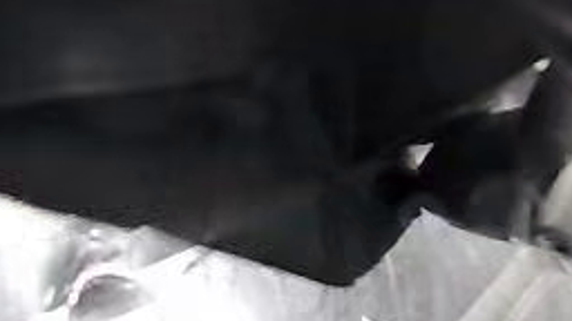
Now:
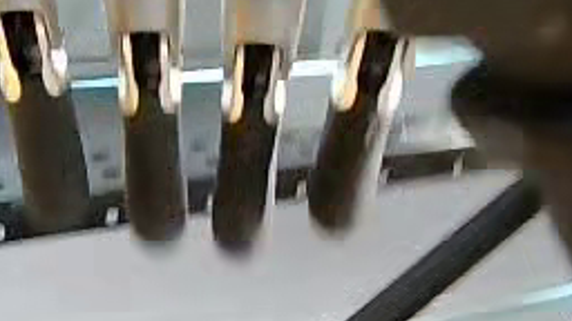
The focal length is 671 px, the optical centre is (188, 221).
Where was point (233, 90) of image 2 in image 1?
moved
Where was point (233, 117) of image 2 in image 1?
moved
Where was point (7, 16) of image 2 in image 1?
on the gripper
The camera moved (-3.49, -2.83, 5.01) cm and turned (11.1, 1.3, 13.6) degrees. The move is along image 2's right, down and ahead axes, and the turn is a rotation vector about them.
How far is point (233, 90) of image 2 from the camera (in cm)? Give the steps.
Same point in image 1: it moved, so can't triangulate
Depth by eye ≈ 13.3 cm
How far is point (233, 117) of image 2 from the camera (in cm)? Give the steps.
Same point in image 1: it moved, so can't triangulate
Depth by eye ≈ 13.7 cm
